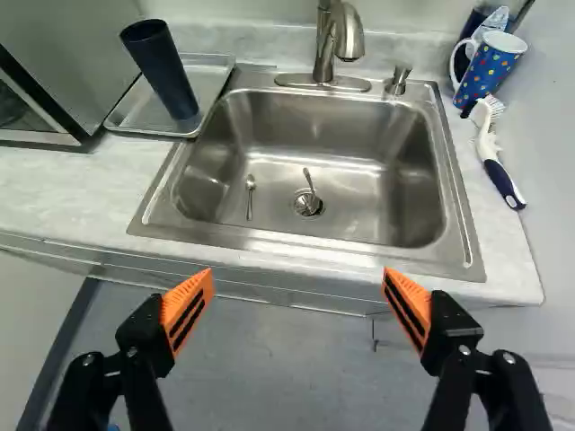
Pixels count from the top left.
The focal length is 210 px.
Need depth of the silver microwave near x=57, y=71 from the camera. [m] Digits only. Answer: 0.373
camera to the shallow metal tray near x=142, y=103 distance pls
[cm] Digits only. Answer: 55.0
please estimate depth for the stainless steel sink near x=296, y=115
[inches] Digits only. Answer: 24.4
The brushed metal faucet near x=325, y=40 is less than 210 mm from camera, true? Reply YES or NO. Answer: NO
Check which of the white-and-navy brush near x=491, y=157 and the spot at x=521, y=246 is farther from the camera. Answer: white-and-navy brush near x=491, y=157
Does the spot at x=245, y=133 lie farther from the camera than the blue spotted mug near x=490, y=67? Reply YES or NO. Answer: YES
